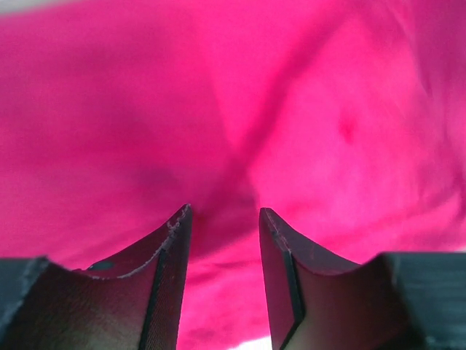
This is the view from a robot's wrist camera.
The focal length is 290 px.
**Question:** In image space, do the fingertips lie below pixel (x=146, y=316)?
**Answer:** no

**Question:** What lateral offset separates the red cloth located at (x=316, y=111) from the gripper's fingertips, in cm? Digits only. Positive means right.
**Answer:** 5.1

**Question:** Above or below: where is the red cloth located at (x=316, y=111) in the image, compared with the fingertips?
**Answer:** above

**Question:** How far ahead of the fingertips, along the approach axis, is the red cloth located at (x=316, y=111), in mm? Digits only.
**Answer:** 50

